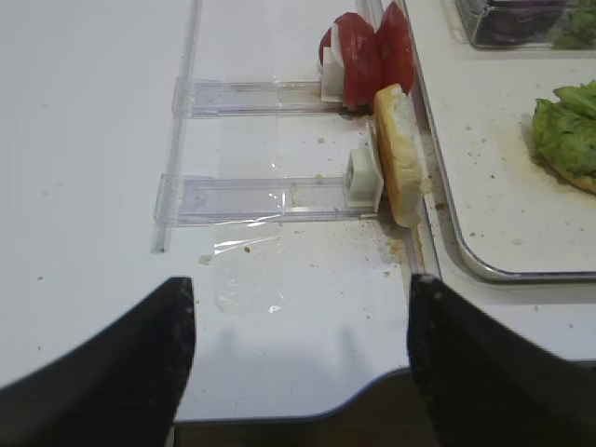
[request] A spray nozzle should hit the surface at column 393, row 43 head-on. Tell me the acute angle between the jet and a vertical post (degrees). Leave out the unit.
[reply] 56
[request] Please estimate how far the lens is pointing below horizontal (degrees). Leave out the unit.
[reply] 60
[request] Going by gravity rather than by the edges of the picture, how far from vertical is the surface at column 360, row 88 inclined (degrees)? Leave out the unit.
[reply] 16
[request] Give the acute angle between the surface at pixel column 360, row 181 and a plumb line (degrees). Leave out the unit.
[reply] 1
